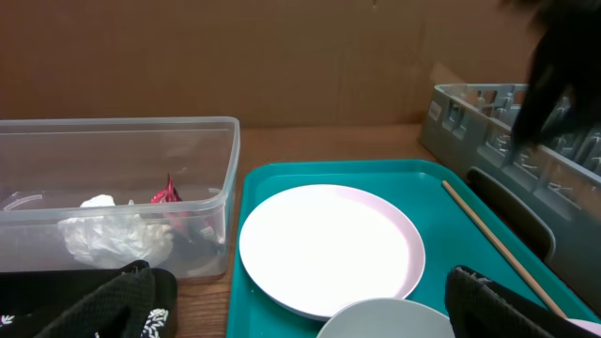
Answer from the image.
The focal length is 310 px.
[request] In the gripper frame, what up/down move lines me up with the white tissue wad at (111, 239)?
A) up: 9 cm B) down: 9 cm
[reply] B
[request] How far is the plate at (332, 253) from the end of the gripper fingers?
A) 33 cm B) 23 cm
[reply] B
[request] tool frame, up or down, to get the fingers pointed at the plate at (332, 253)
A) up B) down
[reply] B
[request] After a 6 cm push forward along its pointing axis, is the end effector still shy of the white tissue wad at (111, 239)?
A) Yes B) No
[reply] A
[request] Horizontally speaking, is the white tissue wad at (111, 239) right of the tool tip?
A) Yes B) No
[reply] B
